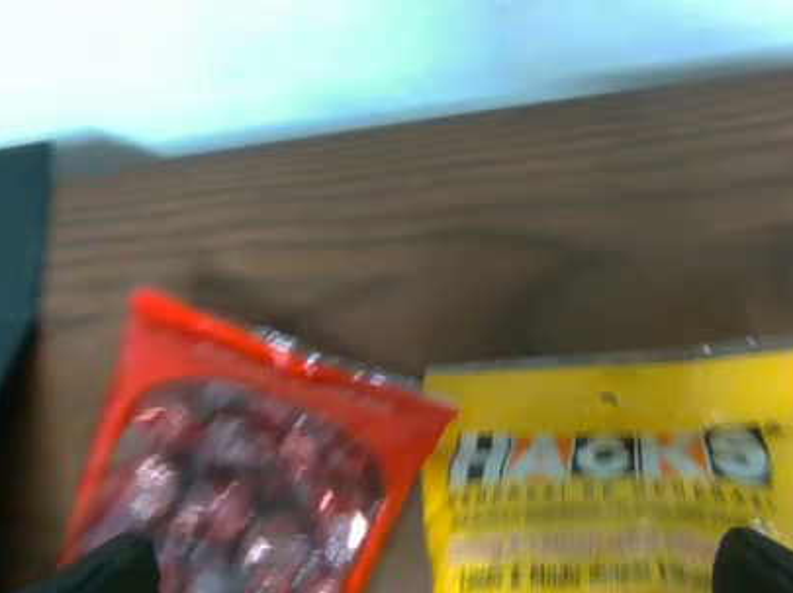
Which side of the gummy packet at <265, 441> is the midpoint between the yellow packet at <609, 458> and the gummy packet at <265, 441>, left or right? right
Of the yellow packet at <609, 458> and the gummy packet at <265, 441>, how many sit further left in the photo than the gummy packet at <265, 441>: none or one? none
